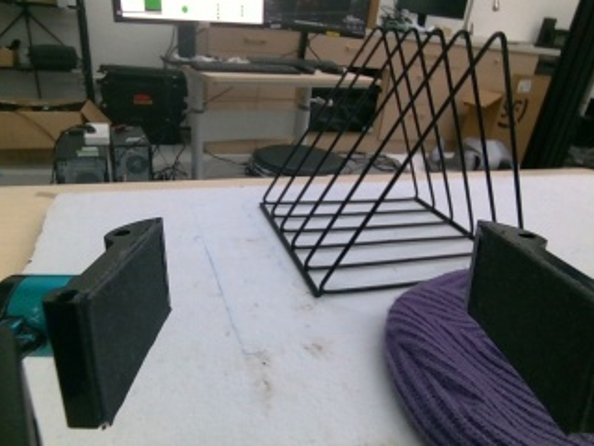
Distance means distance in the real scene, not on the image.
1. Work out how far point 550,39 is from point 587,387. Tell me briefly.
The distance from point 550,39 to point 587,387 is 4376 millimeters.
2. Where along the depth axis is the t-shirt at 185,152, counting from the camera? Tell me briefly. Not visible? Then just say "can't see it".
can't see it
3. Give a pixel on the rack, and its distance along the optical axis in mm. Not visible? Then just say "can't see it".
405,212, 447 millimeters
